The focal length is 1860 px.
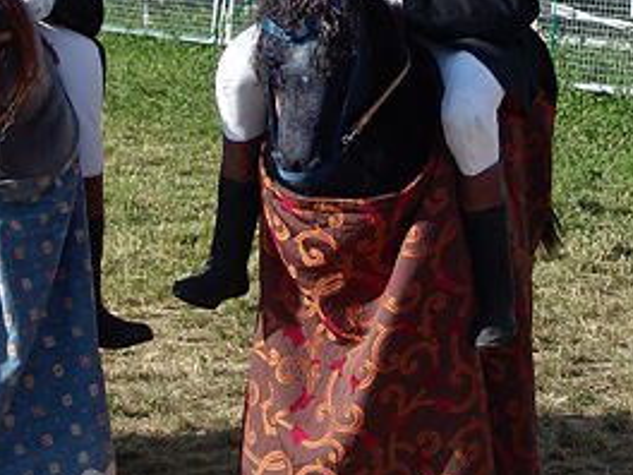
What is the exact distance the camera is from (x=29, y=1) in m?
4.32

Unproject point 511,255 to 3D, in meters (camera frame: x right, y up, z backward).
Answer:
(0.45, -0.04, -4.27)

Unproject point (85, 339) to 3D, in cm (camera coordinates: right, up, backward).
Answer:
(-54, -24, -442)

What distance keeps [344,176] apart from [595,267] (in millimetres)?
3312

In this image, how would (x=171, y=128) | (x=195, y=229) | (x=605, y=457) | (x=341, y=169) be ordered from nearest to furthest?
1. (x=341, y=169)
2. (x=605, y=457)
3. (x=195, y=229)
4. (x=171, y=128)

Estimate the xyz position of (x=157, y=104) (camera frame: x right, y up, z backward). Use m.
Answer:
(-0.97, 0.81, -11.39)

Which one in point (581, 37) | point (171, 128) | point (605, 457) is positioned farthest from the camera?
point (581, 37)

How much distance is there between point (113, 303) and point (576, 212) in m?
2.38

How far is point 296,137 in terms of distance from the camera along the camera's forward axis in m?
3.89

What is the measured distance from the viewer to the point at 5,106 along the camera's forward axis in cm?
415

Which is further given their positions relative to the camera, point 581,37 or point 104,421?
point 581,37

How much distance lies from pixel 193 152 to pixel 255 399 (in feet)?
18.1

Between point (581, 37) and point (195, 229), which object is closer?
point (195, 229)

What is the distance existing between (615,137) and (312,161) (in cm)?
639

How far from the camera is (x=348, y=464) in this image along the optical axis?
413 cm

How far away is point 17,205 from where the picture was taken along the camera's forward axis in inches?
168

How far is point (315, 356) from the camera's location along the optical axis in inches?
166

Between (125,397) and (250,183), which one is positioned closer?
(250,183)

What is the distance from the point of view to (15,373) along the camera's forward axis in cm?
427

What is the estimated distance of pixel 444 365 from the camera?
13.6 ft

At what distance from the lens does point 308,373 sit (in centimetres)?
424

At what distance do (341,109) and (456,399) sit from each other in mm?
744

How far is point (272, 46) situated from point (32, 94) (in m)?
0.64
